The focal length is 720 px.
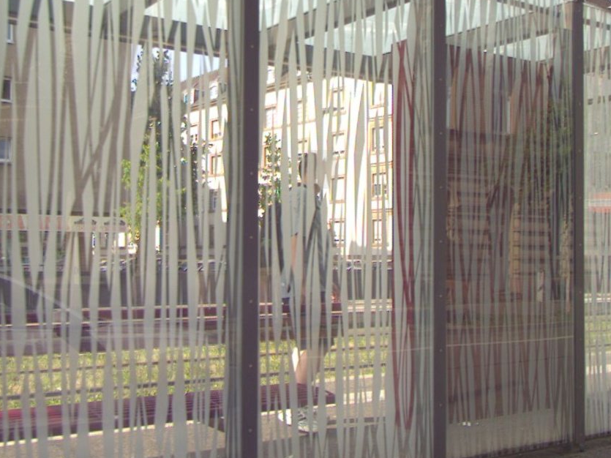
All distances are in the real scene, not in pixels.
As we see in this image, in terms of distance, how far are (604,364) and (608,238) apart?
78 cm

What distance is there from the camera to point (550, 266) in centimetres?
469

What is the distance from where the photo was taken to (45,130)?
105 inches

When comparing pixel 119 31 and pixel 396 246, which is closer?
pixel 119 31

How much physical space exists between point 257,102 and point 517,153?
78.1 inches

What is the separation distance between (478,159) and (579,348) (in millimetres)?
1261

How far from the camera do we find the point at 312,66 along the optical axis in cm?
349

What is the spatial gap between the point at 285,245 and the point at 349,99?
2.61 ft

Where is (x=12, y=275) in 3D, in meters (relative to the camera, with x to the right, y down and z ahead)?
(-1.09, 0.17, 2.55)

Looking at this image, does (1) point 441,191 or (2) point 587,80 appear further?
(2) point 587,80

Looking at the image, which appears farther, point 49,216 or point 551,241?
point 551,241

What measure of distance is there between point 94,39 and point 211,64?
21.8 inches

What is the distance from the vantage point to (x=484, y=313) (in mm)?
4454

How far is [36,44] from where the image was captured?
265 centimetres

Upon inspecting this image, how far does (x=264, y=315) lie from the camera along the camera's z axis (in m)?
3.43

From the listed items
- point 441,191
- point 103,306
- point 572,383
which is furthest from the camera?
point 572,383

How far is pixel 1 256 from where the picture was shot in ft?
8.36

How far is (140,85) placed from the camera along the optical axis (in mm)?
2957

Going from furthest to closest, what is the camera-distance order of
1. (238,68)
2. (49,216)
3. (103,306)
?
(238,68) → (103,306) → (49,216)

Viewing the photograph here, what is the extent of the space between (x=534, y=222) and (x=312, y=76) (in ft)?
6.44

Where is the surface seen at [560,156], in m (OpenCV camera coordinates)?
(1.52, -0.42, 4.72)

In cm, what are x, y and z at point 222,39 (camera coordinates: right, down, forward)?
(-38, -81, 320)

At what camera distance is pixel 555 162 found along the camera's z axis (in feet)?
15.5
